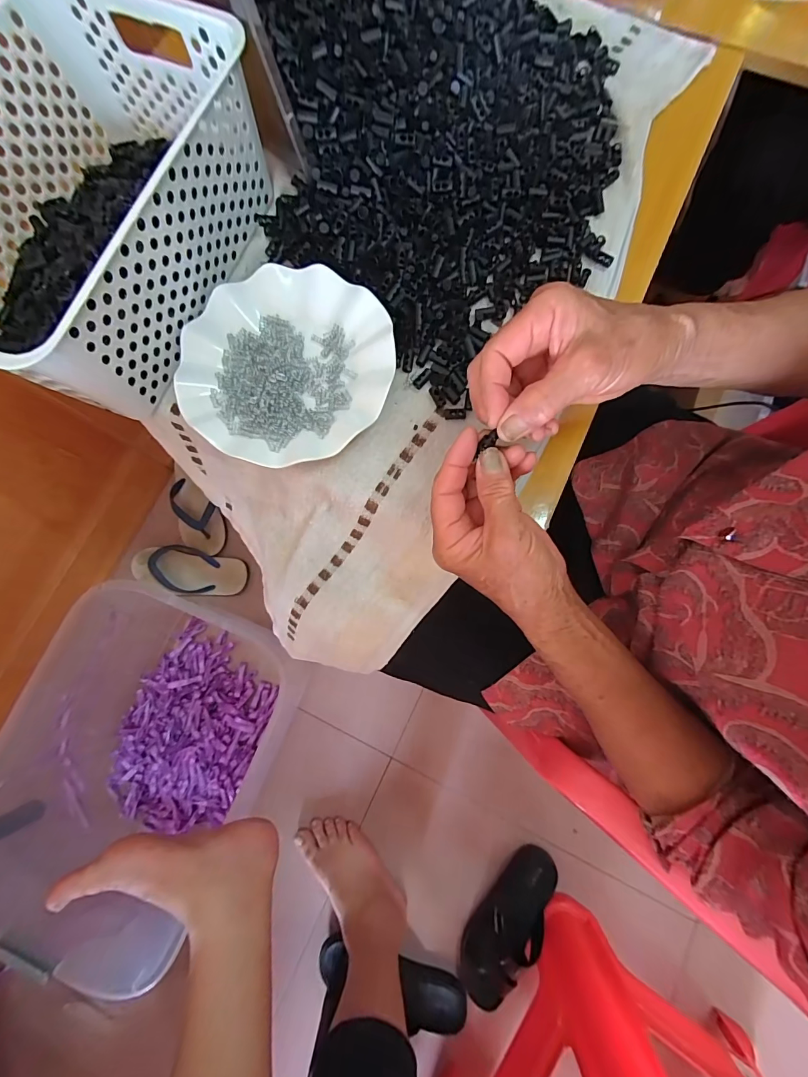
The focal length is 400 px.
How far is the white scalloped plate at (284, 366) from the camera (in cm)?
35.1
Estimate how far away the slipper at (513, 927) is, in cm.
69.2
